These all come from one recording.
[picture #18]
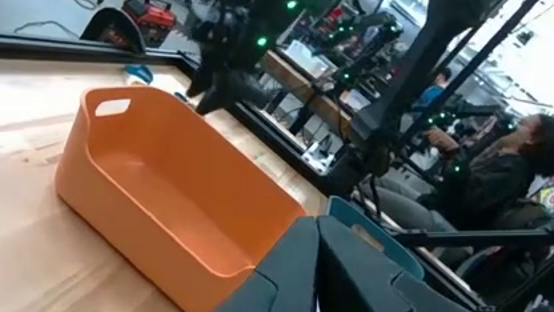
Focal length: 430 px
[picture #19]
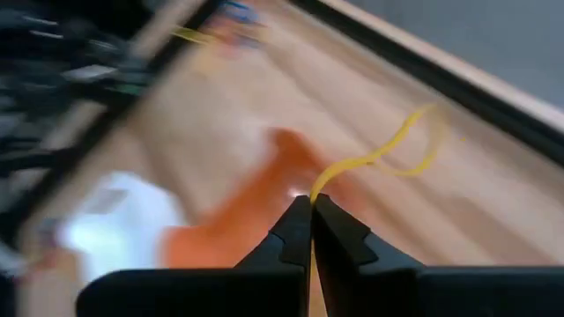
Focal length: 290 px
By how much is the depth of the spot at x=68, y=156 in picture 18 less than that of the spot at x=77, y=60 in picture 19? 68 millimeters
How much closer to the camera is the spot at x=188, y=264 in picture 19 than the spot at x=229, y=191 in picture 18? 117 millimeters
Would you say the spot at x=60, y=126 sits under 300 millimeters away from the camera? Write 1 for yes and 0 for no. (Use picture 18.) 0
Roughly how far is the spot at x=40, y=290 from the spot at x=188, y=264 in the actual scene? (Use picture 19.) 429 millimeters
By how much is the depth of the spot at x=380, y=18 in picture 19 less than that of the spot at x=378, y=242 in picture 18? 157 millimeters
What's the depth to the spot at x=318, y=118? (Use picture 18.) 2007 millimeters
